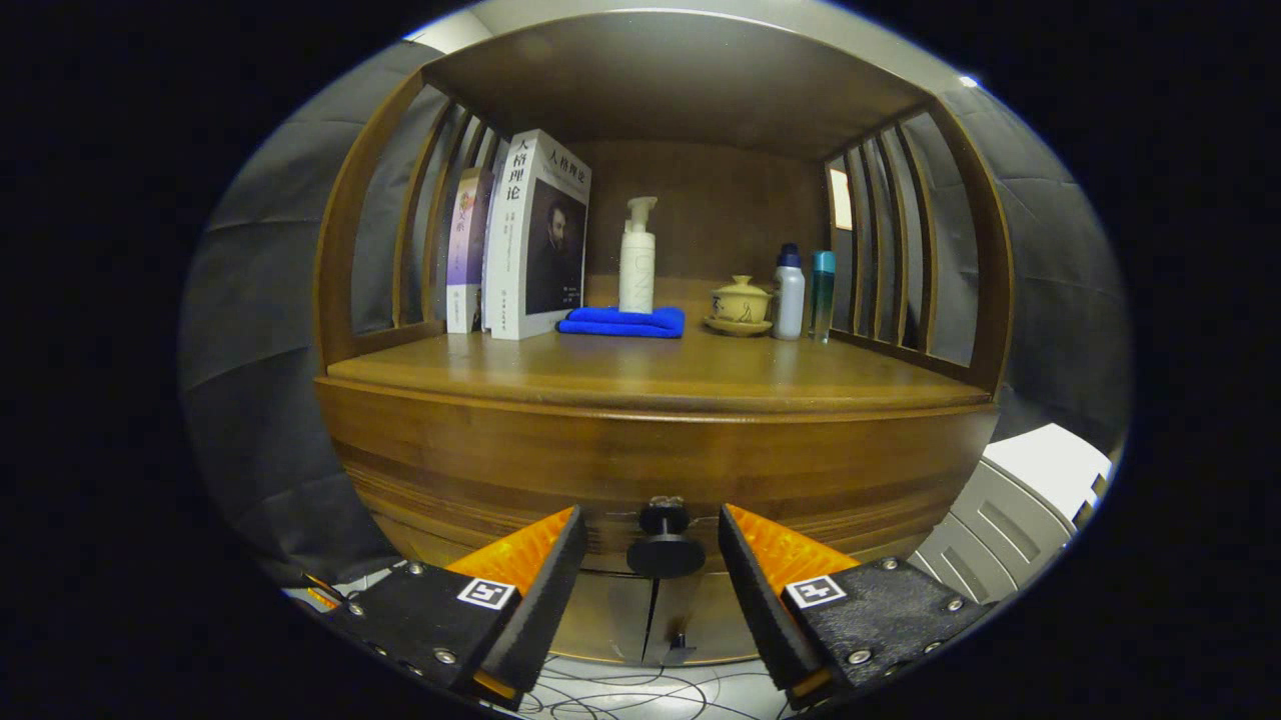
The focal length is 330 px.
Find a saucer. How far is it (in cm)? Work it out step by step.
Position in the image: (741, 328)
Endpoints: (707, 324), (767, 330)
Span in pixels = sqrt((767 - 707)**2 + (330 - 324)**2) = 60 px
Real span ~ 7.3 cm
Distance from the camera = focal length * real span / span in pixels = 330 * 7.3 / 60 = 40.1 cm
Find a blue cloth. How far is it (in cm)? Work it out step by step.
Position in the image: (593, 321)
Endpoints: (558, 322), (684, 322)
Span in pixels = 684 - 558 = 126 px
Real span ~ 13.7 cm
Distance from the camera = focal length * real span / span in pixels = 330 * 13.7 / 126 = 35.9 cm
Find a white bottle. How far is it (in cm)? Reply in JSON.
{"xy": [637, 241], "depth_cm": 36.4}
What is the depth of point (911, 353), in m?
0.261
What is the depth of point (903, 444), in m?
0.156
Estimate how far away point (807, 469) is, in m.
0.157
